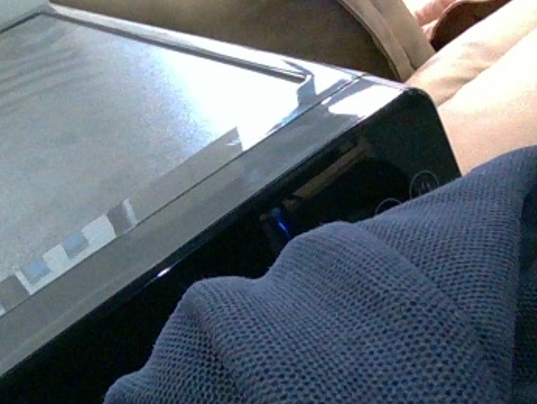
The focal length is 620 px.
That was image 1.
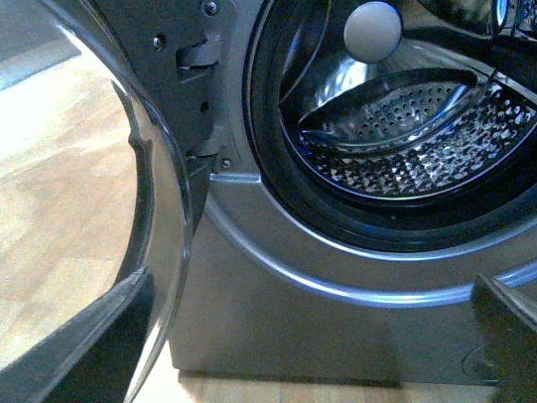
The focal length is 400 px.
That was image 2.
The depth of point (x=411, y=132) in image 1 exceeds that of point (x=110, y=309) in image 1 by two inches.
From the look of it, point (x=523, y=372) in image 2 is three inches from the camera.
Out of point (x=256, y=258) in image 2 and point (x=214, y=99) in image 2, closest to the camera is point (x=214, y=99) in image 2.
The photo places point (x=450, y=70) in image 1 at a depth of twenty-three inches.
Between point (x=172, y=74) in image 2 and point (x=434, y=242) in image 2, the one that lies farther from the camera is point (x=434, y=242) in image 2.
